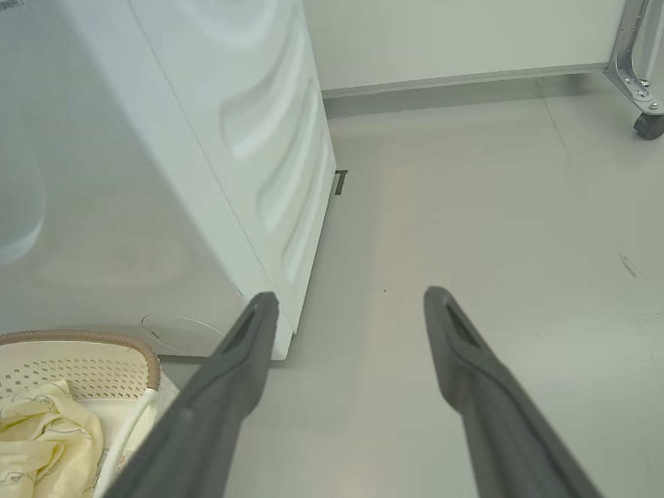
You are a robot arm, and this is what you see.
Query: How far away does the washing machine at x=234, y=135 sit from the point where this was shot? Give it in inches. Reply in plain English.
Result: The depth of the washing machine at x=234, y=135 is 14.2 inches.
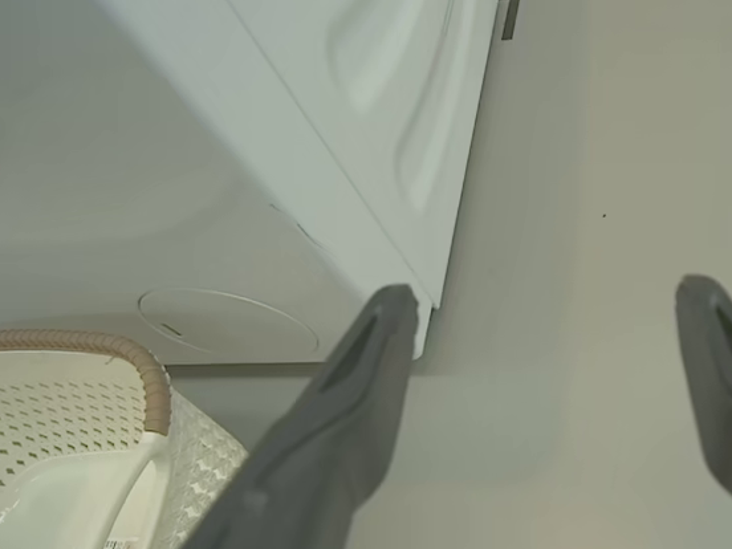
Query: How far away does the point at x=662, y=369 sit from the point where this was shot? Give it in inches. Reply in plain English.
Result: The depth of the point at x=662, y=369 is 15.8 inches.
